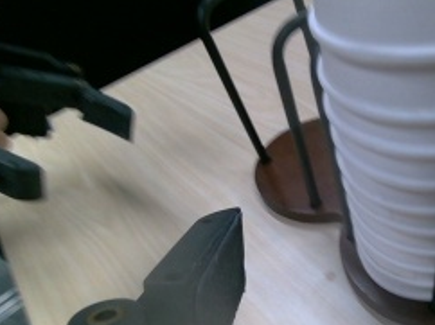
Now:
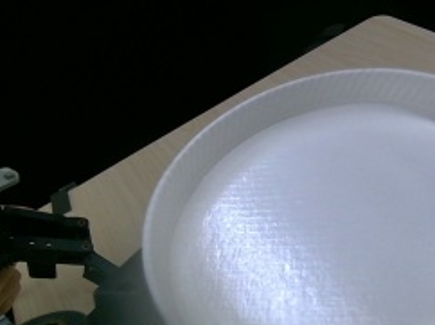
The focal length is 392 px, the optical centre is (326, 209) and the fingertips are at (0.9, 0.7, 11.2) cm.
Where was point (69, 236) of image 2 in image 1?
[60, 72]
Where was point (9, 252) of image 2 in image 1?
out of view
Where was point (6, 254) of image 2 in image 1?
out of view
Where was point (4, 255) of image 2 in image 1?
out of view
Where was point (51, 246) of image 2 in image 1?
[40, 77]
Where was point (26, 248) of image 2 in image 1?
[14, 78]
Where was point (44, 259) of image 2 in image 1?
[32, 97]
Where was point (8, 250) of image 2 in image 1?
out of view
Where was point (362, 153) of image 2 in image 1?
out of view
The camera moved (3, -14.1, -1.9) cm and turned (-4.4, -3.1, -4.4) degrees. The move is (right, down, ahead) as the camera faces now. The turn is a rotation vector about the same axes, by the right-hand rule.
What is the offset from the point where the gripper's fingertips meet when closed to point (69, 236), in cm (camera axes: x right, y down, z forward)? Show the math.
Same point in image 1: (60, 72)
Lens distortion: small
With the camera's turn undone = (60, 72) rotated by (4.4, 3.1, 4.4) degrees = (94, 23)
Shift in y = 23 - 236 = -213 px
Pixels from centre = 23 - 209 = -186 px
Depth = (focal length · move down - pixels from centre · move ahead) / shift = (392 · (-14.1) - (-186) · (-1.9)) / (-213) = (-5527.2 - 353.4) / (-213) = -5880.6 / (-213) = 27.6 cm
Right of the camera ≈ -18.3 cm
Down from the camera ≈ 1.9 cm
Offset = (right, down, depth) - fingertips = (-18.3, 1.9, 27.6) - (0.9, 0.7, 11.2) = (-19.2, 1.2, 16.4) cm
If I closed now, would that point be between the fingertips? no
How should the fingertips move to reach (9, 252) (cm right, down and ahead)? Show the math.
Same point in image 1: out of view, so can't triangulate
Depth by eye ≈ 25.9 cm
Right of the camera ≈ -21.2 cm
Down from the camera ≈ 2.9 cm
Offset = (right, down, depth) - fingertips = (-21.2, 2.9, 25.9) - (0.9, 0.7, 11.2) = (-22.1, 2.2, 14.7) cm
If I closed now, would that point be between the fingertips? no
